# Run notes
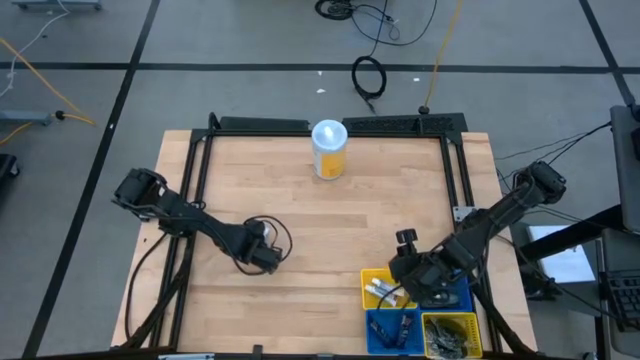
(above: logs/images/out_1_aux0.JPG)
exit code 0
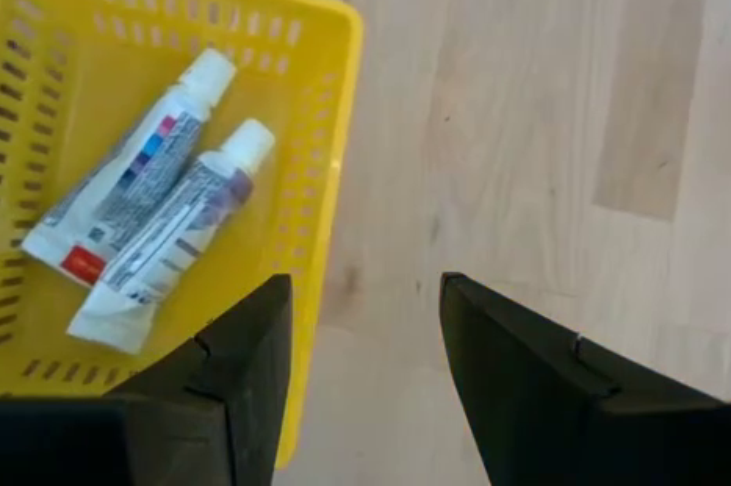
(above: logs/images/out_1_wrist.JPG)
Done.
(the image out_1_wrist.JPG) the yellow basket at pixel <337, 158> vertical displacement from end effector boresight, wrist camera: 14 millimeters up
